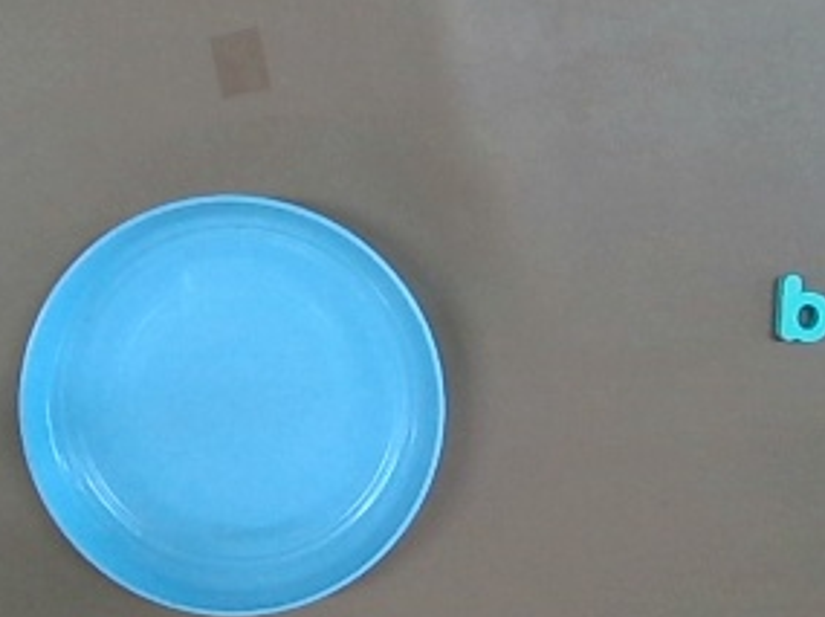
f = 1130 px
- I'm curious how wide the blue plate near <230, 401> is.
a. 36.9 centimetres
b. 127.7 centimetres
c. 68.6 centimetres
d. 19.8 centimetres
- d
